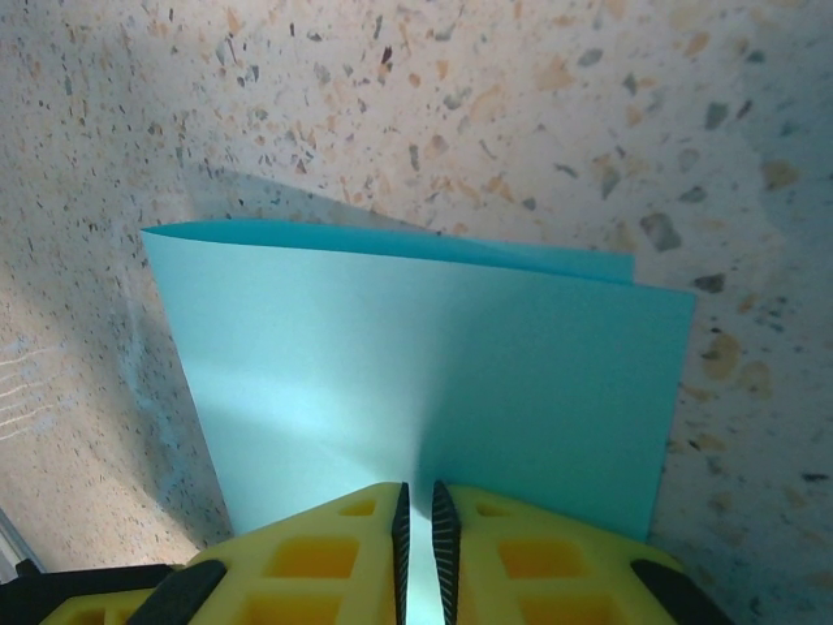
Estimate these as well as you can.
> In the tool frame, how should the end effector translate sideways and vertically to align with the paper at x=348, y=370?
left: 1.4 centimetres, up: 2.2 centimetres
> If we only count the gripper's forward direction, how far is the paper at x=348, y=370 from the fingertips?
1.1 centimetres
